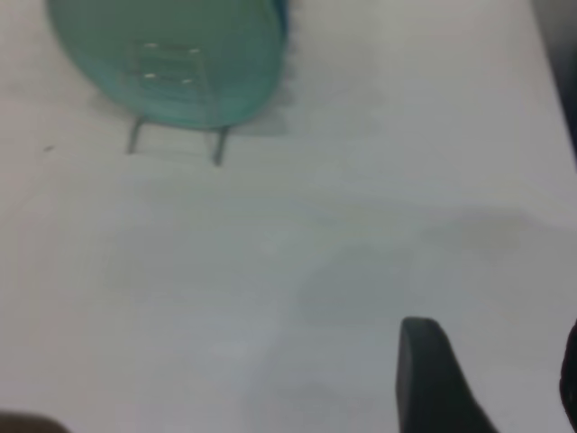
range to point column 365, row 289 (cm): 46
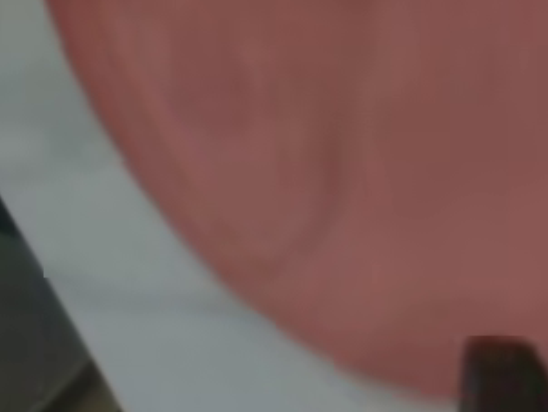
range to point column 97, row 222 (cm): 42
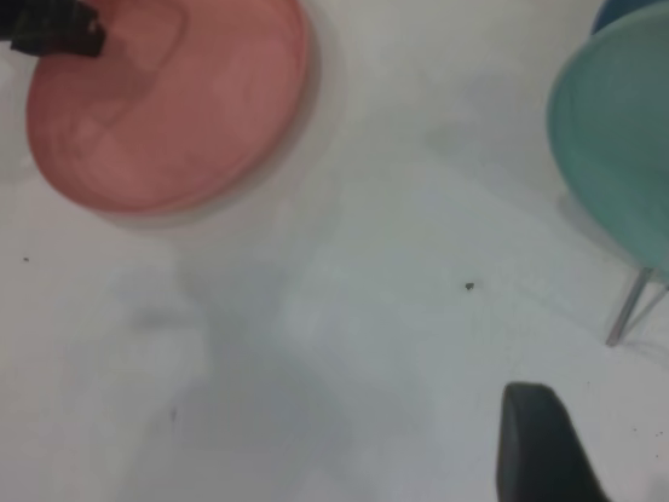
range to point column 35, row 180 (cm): 52
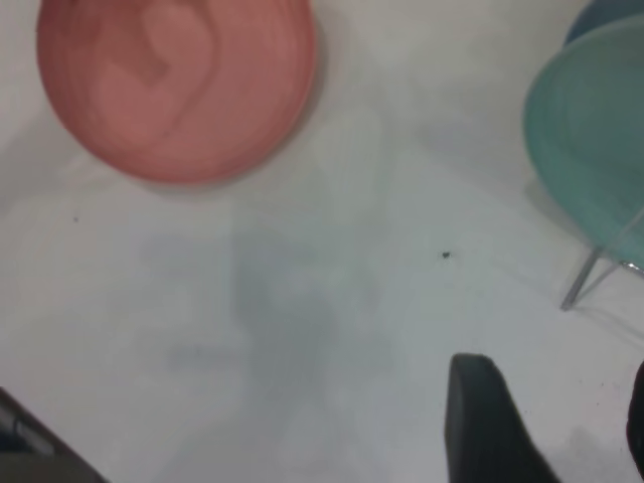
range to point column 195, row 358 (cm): 42
